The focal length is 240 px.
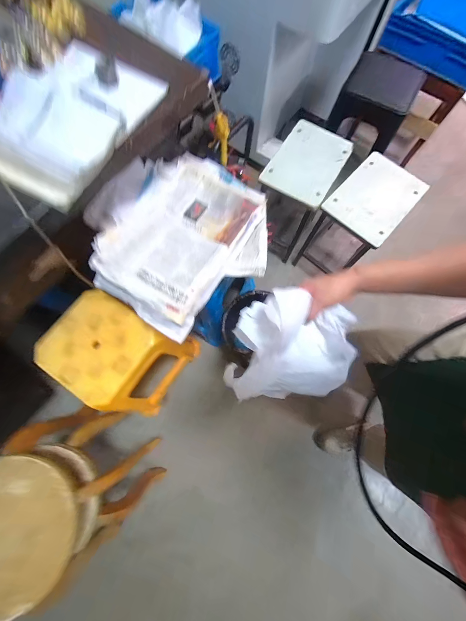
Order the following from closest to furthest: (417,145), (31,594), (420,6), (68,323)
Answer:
1. (31,594)
2. (68,323)
3. (420,6)
4. (417,145)

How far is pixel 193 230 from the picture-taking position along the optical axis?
656mm

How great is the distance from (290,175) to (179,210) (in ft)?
1.49

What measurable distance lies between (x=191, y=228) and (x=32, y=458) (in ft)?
2.14

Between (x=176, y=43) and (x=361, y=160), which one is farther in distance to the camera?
(x=361, y=160)

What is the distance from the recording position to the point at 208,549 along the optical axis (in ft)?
2.58

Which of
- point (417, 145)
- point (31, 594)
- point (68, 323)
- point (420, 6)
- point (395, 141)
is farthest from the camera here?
point (395, 141)

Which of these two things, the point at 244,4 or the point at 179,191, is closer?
the point at 179,191

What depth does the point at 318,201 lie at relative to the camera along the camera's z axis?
2.765ft

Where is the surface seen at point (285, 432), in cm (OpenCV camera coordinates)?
(23.4, 54.1, 107.8)

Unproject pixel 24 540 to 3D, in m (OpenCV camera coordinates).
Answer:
(-0.421, 0.464, 0.490)

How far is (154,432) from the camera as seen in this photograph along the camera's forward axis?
1020mm

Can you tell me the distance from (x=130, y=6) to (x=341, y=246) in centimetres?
116.0

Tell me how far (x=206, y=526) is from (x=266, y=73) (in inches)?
74.68

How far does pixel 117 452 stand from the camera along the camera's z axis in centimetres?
104.4

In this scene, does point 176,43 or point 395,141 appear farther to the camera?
point 395,141

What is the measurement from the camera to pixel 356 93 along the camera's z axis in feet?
3.13

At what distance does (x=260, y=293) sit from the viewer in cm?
93.8

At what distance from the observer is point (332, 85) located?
48.29 inches

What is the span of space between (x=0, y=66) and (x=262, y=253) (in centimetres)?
67.2

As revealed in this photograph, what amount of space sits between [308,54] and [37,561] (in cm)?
181.9

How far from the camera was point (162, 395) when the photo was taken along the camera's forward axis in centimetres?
95.5

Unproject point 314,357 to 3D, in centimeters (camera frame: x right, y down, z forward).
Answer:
(13.9, 8.1, 41.4)
